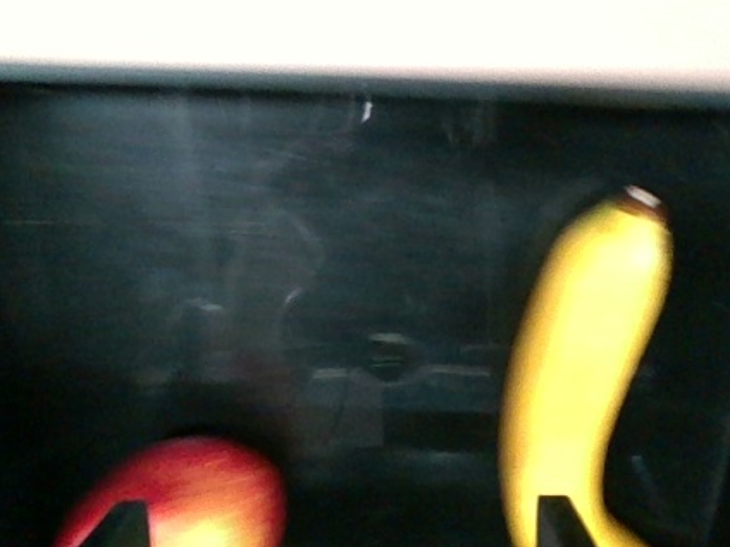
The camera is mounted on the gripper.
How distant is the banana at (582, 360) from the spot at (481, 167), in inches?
Taking depth into account, the spot at (481, 167) and the banana at (582, 360) are 3.2 inches apart.
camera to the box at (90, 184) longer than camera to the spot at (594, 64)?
yes
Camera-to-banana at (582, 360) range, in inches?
In camera coordinates, the banana at (582, 360) has a depth of 9.5 inches.
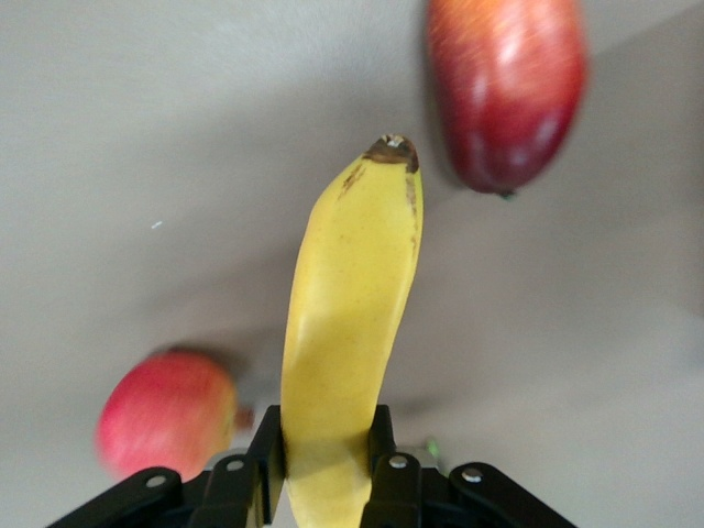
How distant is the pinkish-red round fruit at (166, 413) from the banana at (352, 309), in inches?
Taking depth into account, the banana at (352, 309) and the pinkish-red round fruit at (166, 413) are 6.6 inches apart.
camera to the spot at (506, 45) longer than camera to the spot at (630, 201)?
no
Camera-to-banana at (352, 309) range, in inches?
In camera coordinates, the banana at (352, 309) has a depth of 4.8 inches.
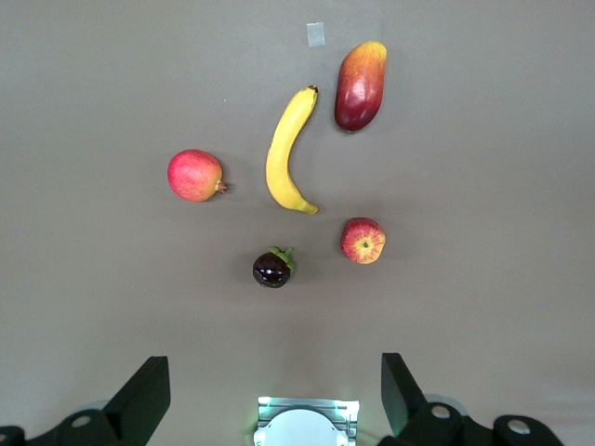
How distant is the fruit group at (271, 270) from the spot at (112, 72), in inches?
Taking depth into account, the spot at (112, 72) and the fruit group at (271, 270) are 15.0 inches apart.
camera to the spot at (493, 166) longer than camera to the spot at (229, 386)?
no
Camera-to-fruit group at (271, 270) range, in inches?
In camera coordinates, the fruit group at (271, 270) has a depth of 22.2 inches.
